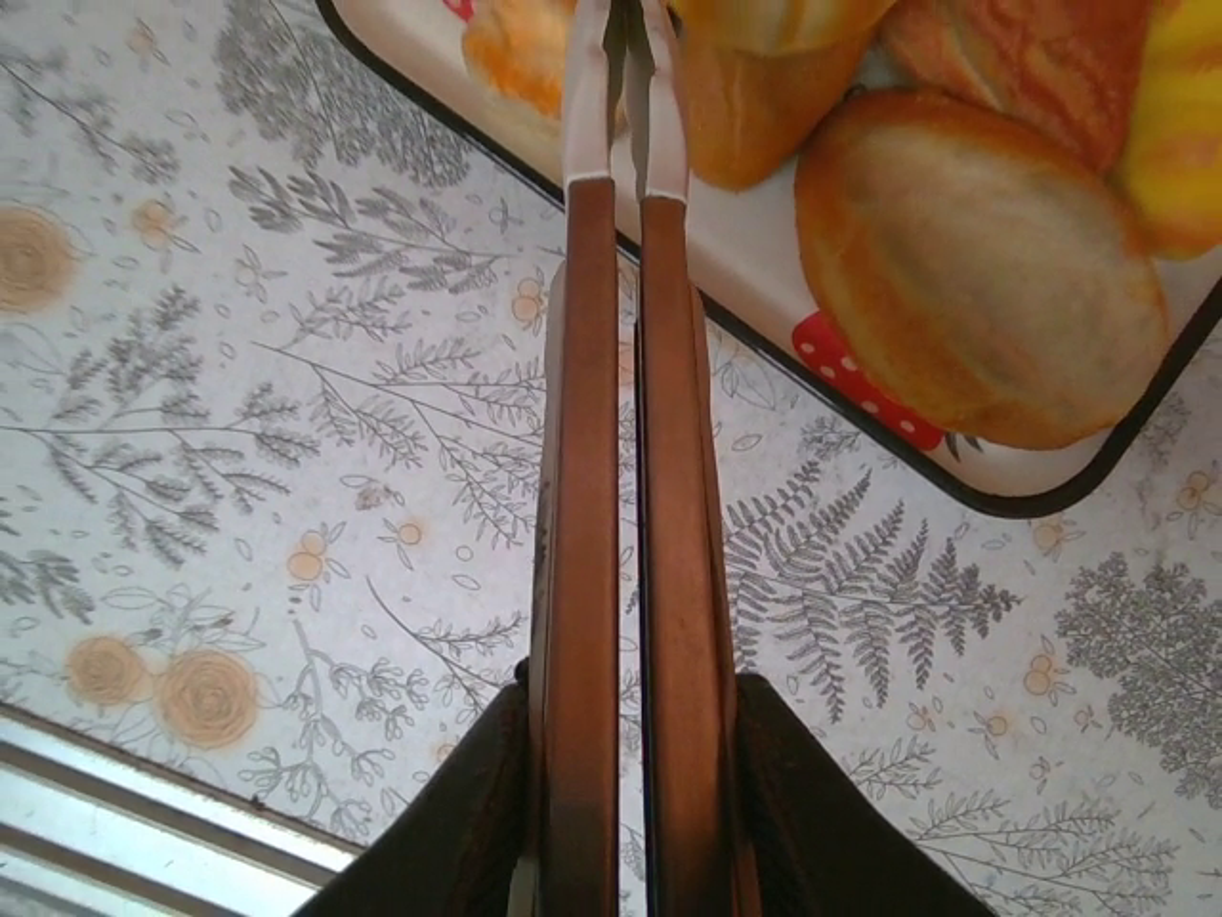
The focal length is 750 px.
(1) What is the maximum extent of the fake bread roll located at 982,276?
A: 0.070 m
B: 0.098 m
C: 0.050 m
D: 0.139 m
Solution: D
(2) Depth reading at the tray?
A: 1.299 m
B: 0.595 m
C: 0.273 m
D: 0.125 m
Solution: C
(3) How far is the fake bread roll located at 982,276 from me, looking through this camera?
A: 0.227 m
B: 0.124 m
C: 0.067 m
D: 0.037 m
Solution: A
